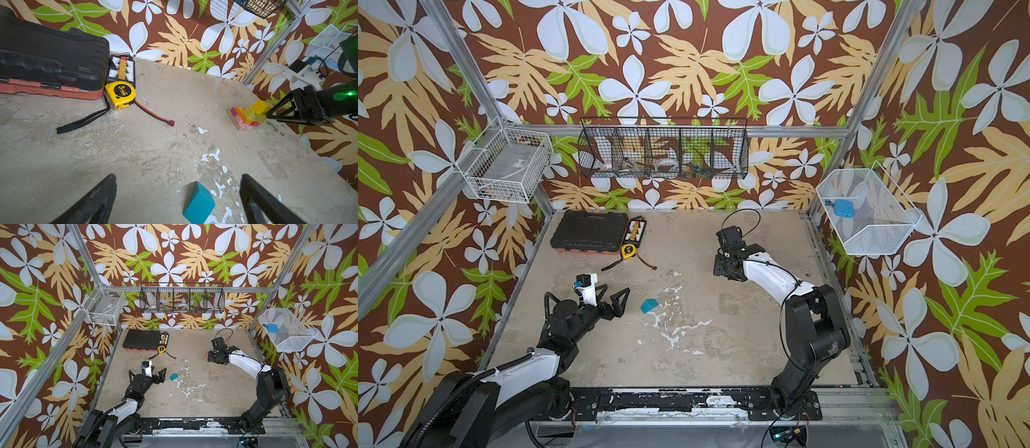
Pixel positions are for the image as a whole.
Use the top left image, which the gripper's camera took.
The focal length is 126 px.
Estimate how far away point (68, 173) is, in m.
0.166
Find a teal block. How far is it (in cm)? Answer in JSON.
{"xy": [199, 203], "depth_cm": 18.5}
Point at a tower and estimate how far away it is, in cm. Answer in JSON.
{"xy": [247, 116], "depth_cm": 37.4}
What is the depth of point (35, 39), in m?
0.229
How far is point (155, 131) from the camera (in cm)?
26.9
